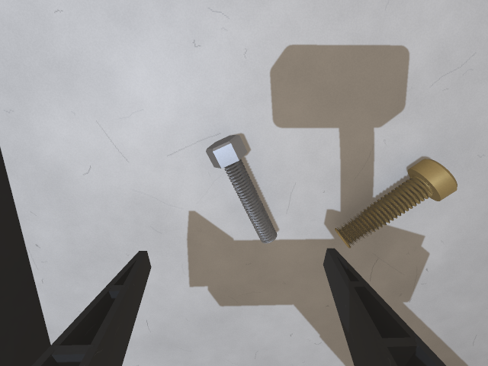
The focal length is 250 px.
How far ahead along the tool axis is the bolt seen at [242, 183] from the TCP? About 4.3 centimeters.
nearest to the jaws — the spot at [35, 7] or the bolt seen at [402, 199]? The bolt seen at [402, 199].
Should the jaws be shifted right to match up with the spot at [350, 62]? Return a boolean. True
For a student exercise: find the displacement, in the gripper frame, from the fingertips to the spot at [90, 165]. 9.0 centimeters left, 2.0 centimeters up, 5.8 centimeters forward.
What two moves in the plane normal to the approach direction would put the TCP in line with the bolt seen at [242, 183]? 0.3 centimeters right, 1.5 centimeters up.
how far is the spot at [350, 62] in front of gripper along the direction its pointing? About 6.8 centimeters.
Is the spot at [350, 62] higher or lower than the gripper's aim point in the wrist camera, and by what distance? 7.6 centimeters up.
